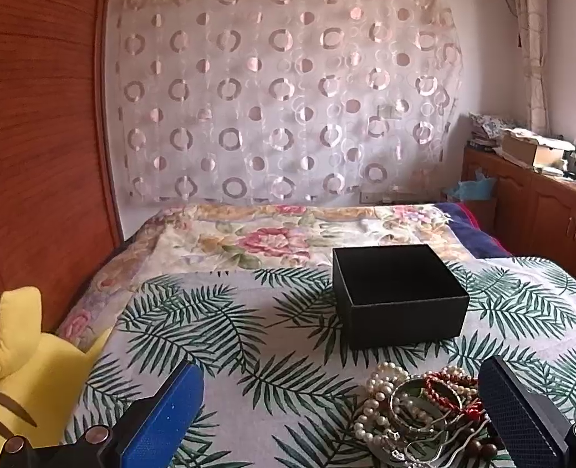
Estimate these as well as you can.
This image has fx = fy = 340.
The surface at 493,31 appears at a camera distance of 1.78 metres.
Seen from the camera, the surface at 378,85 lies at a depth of 1.97 metres.
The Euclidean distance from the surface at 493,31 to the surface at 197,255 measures 2.38 metres.
